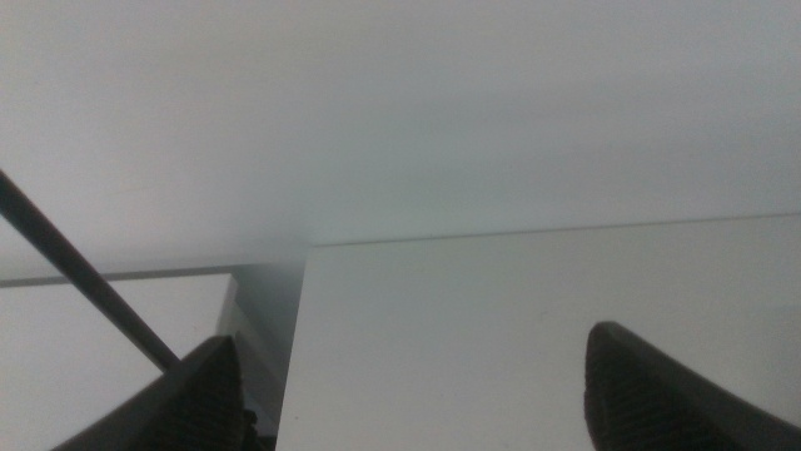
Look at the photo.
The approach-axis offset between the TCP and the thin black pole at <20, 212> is 0.225 m.
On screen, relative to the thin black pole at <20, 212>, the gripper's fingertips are lower.
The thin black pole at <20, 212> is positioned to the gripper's left.
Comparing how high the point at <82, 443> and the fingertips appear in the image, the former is lower.
